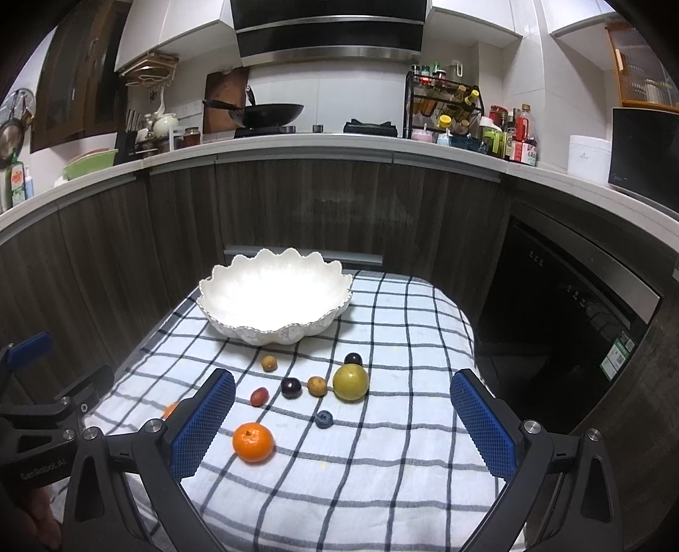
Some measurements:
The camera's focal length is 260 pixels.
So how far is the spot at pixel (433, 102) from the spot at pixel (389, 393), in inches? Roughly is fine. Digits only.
46
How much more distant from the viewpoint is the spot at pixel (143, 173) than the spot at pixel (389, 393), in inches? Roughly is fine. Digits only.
17
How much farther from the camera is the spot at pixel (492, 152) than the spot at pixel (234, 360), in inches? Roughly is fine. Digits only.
16
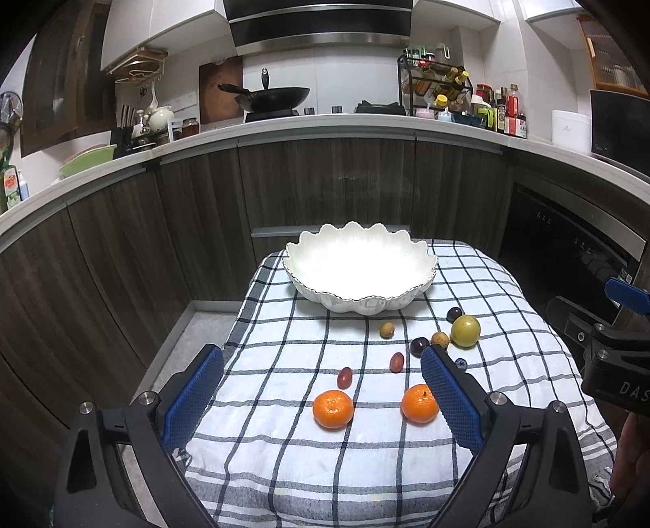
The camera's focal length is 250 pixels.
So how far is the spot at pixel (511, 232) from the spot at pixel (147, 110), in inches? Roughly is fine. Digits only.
73
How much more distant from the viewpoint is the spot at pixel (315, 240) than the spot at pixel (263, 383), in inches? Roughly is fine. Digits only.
10
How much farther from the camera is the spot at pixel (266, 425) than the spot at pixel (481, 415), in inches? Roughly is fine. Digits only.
7
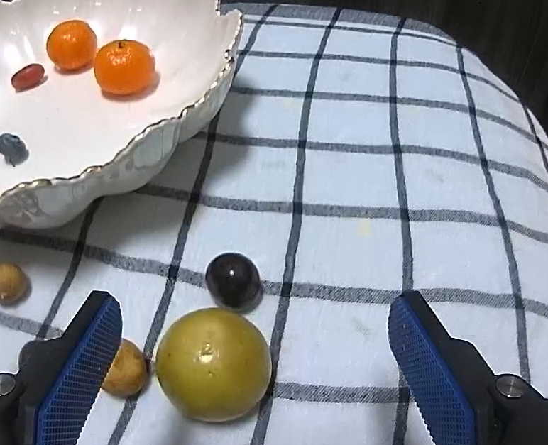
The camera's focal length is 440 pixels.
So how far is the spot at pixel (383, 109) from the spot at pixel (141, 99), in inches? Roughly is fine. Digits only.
7
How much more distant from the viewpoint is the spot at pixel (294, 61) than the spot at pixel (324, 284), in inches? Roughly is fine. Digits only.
5
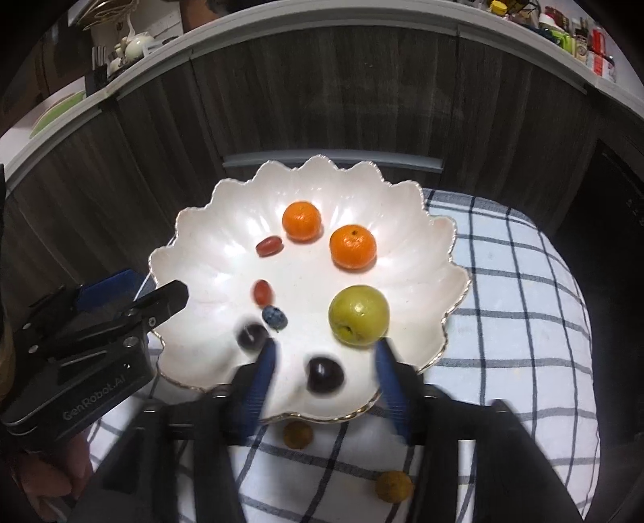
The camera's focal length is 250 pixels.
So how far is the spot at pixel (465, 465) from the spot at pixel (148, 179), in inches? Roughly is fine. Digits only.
42
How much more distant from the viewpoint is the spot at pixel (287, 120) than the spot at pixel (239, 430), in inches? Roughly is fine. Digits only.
17
